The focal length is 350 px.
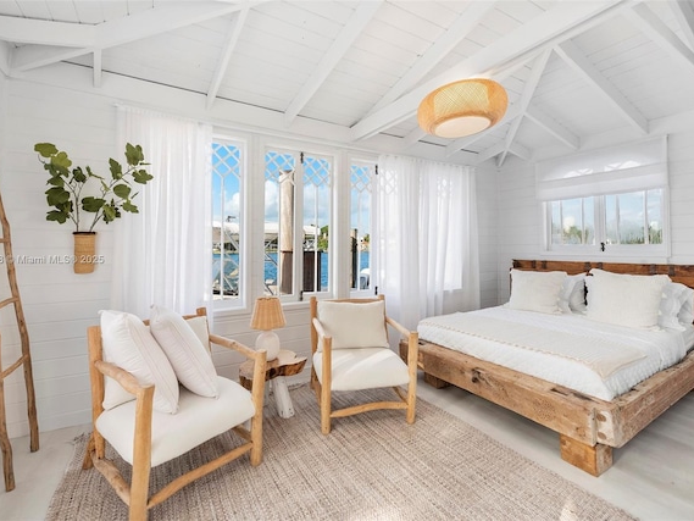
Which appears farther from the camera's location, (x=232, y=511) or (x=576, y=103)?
(x=576, y=103)

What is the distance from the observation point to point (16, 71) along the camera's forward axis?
2.19 meters

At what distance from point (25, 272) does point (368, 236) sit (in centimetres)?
292

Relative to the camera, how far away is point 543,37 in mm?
2055

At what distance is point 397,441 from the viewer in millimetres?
2252

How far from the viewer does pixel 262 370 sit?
194cm

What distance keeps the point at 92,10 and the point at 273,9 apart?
1.06 m

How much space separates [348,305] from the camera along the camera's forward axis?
9.45ft

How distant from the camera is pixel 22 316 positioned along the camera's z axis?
6.63ft

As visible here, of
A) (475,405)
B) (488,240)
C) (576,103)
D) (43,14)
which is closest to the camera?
(43,14)

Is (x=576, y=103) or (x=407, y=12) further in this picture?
(x=576, y=103)

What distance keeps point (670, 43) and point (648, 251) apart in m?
2.02

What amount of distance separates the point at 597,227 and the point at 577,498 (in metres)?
3.12

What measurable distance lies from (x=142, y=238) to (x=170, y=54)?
134cm

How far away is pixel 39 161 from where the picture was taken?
230cm

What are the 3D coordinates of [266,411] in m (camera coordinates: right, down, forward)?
(-0.61, 1.15, 2.63)

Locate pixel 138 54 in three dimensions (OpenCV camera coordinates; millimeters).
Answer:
(-1471, -1451, 2423)

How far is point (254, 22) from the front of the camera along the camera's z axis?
2.32 metres

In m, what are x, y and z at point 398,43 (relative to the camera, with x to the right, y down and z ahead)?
(0.39, -1.65, 2.67)

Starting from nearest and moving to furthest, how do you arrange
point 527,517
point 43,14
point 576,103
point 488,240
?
1. point 527,517
2. point 43,14
3. point 576,103
4. point 488,240

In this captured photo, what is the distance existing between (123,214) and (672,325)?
4417 millimetres

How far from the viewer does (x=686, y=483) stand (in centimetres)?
191
